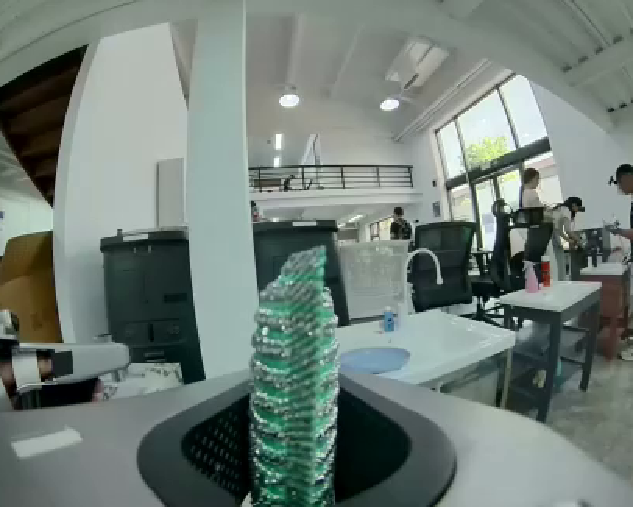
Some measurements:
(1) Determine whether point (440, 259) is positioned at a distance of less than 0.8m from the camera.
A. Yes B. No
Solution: B.
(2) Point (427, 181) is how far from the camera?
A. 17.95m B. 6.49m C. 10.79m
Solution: B.
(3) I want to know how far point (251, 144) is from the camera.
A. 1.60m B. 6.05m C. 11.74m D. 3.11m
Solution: B.
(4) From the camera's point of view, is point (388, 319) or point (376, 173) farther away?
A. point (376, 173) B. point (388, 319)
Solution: A.
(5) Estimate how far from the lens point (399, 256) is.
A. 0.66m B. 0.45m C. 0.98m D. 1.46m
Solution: D.
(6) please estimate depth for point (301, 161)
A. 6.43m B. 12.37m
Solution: A.
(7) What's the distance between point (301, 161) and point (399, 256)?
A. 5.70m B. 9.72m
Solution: A.
